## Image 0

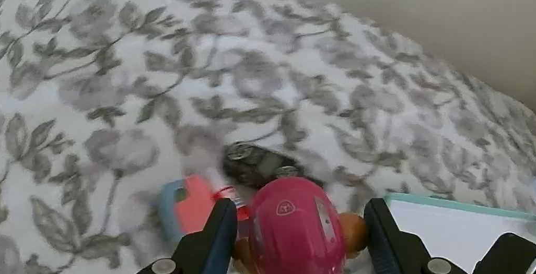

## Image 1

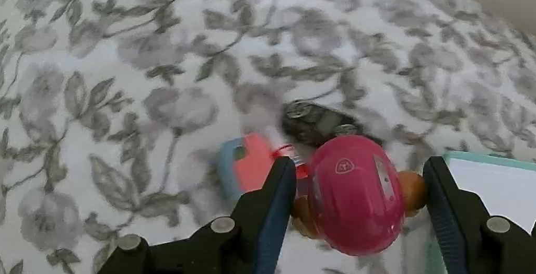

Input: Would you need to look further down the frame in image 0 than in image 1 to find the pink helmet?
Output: yes
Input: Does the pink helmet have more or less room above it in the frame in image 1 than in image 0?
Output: less
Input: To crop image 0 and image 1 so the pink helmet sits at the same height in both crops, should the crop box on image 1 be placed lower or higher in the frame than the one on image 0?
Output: higher
